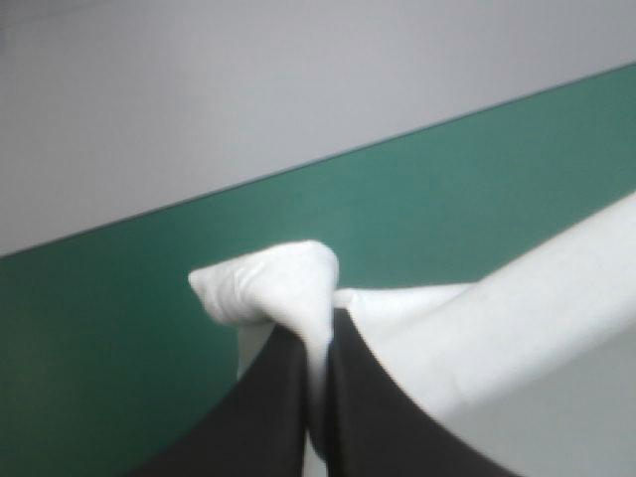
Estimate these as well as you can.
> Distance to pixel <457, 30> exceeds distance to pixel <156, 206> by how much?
10.8 cm.
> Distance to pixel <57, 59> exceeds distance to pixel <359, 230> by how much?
12.7 cm.
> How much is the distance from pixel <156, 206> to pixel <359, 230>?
17.0 cm.
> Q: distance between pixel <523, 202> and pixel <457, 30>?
22.0 cm.
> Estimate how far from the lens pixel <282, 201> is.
40.8 cm.
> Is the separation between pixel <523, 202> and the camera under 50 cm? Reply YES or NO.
YES.
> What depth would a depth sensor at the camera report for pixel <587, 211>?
39.4 cm.
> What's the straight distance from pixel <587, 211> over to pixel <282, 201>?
24.4 cm.
